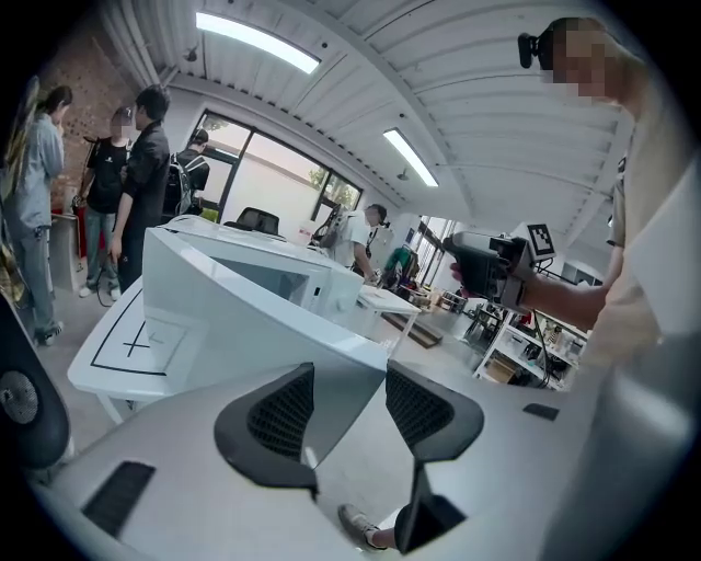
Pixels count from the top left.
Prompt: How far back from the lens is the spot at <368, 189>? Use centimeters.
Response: 360.4 cm

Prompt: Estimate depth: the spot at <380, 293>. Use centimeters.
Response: 195.4 cm

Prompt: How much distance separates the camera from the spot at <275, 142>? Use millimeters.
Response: 2371 mm

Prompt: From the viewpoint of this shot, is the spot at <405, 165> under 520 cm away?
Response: yes

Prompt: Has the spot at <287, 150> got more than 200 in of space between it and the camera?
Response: no

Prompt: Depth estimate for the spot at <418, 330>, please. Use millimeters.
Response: 3072 mm

